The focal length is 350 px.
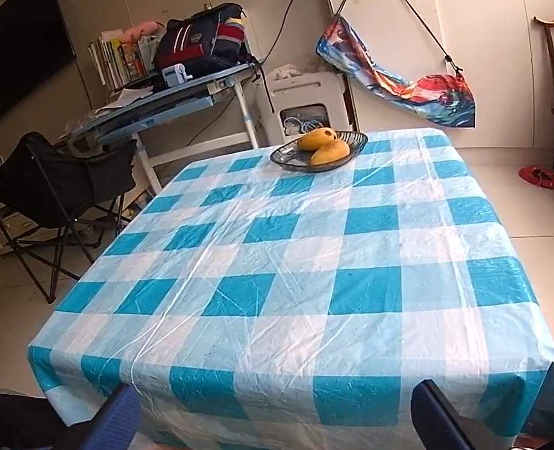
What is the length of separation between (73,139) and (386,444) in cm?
178.1

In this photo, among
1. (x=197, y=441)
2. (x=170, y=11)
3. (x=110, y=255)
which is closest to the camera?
(x=197, y=441)

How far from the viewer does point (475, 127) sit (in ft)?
4.140

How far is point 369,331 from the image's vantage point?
22.0cm

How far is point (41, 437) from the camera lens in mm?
257

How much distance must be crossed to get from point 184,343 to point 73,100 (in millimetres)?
2096

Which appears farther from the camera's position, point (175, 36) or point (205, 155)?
point (205, 155)

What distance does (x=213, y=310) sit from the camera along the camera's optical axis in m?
0.288

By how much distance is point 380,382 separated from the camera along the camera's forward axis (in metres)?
0.186

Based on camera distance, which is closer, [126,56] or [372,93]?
[372,93]

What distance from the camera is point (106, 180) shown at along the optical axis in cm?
115.5

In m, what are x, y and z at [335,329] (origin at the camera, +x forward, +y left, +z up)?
(0.232, -0.041, -0.071)

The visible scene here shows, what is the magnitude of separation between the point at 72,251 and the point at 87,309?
1570mm

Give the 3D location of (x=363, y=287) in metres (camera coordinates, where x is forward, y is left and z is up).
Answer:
(0.263, -0.067, -0.047)

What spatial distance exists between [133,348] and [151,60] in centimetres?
161.9

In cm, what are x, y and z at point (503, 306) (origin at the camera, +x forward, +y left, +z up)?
(20.1, -15.7, -4.9)

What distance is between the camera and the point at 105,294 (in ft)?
1.176

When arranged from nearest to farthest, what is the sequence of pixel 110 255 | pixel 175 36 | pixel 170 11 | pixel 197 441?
pixel 197 441 → pixel 110 255 → pixel 175 36 → pixel 170 11

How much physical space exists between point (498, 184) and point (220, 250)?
1252mm

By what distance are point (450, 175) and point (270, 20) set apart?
137.6cm

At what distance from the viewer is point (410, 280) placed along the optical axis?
0.835ft

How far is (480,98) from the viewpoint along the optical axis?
1.194m

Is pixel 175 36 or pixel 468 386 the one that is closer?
pixel 468 386
